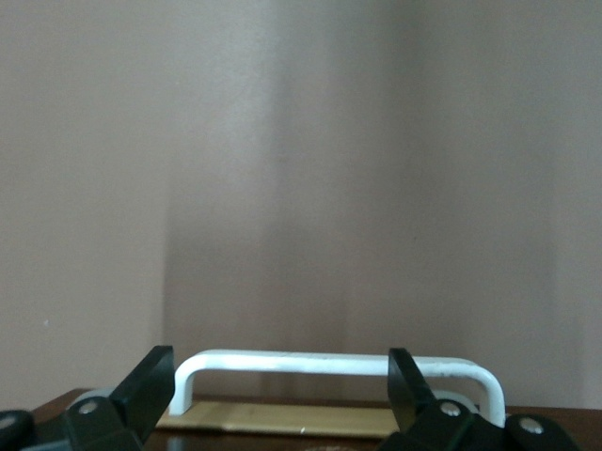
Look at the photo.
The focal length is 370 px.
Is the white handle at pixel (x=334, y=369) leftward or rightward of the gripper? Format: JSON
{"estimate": "right"}
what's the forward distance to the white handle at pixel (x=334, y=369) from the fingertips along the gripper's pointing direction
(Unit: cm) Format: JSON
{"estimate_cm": 4.3}
